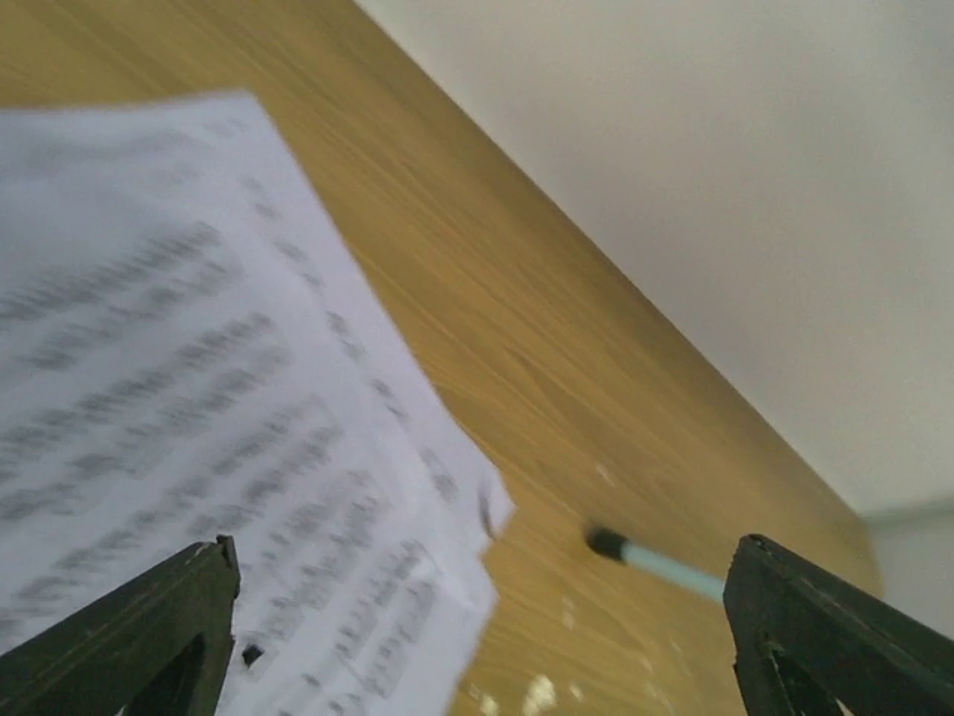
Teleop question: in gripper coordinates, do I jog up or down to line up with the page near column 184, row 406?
down
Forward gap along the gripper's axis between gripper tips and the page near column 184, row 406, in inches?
5.6
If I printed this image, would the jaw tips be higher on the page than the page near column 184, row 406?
no
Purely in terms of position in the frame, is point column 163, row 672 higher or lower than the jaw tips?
lower
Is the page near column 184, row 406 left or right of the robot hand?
left
